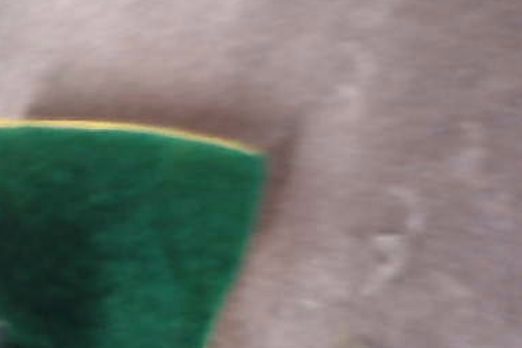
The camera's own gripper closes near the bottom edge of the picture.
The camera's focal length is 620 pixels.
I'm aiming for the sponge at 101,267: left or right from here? I'm going with left.
